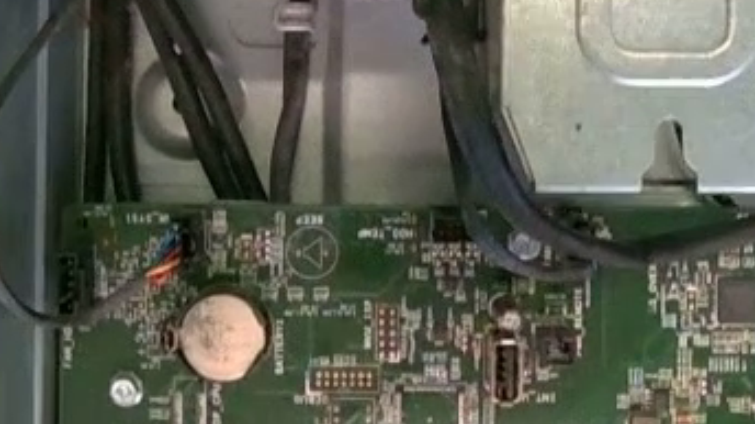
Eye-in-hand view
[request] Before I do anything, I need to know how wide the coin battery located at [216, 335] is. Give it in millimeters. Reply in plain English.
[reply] The breadth of the coin battery located at [216, 335] is about 21 millimeters.
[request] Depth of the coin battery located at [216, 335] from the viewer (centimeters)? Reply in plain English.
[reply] The coin battery located at [216, 335] has a depth from the camera of 20.1 centimeters.
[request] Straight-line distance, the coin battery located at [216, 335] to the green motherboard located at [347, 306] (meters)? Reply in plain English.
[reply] The distance of the coin battery located at [216, 335] from the green motherboard located at [347, 306] is about 0.031 meters.
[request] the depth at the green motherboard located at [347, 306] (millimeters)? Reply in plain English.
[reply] The camera is separated from the green motherboard located at [347, 306] by 207 millimeters.
